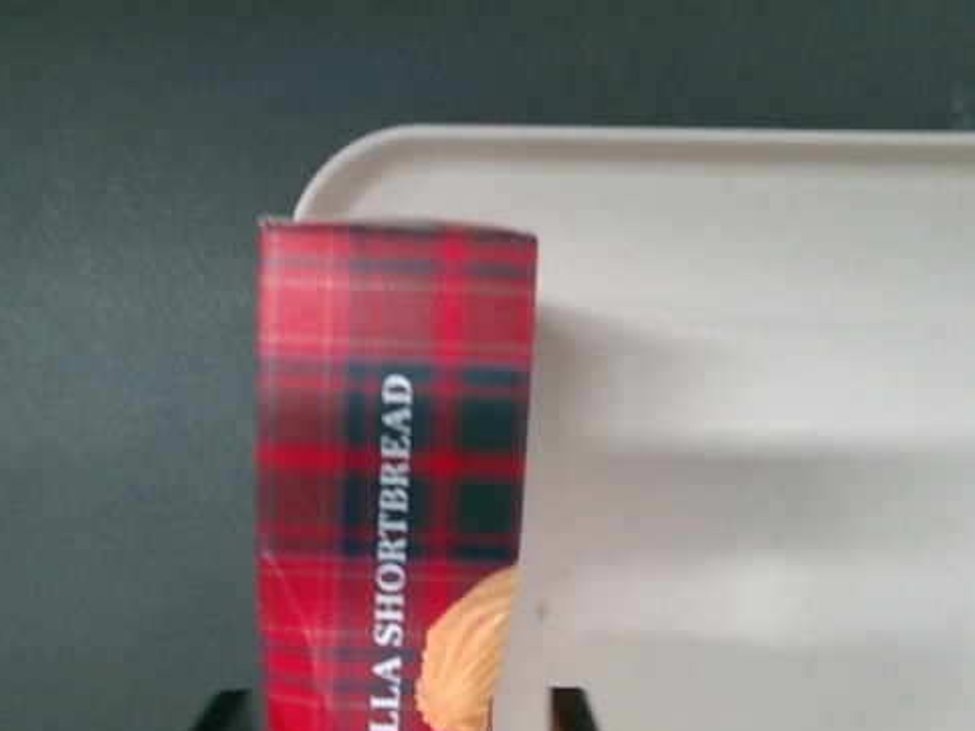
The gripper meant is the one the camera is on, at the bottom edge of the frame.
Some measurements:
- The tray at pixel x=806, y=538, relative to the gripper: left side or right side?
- Pretty sure it's right.
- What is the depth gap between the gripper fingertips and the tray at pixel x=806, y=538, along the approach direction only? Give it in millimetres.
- Close to 62 millimetres.
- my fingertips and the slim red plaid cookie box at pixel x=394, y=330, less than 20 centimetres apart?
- Yes.
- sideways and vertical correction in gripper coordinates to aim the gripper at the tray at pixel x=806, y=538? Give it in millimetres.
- Move 113 millimetres right and 21 millimetres up.
